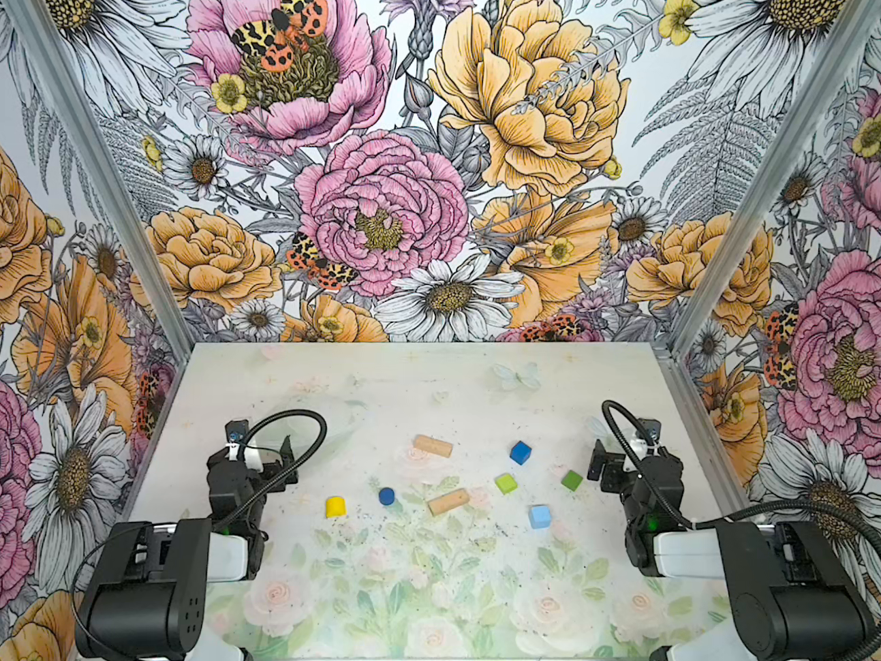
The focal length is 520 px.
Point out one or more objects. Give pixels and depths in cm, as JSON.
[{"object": "dark green wooden cube", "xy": [572, 479], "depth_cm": 100.9}, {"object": "yellow wooden block", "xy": [335, 506], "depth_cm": 96.0}]
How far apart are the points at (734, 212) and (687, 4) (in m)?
0.40
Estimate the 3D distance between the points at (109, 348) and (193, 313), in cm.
25.5
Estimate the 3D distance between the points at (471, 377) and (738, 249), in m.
0.60
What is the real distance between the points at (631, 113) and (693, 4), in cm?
15.7
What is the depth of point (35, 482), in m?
0.77
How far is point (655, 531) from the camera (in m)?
0.71
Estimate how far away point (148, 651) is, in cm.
46.0
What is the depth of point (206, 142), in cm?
89.6
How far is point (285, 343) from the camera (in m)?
1.25
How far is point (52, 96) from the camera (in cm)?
80.0
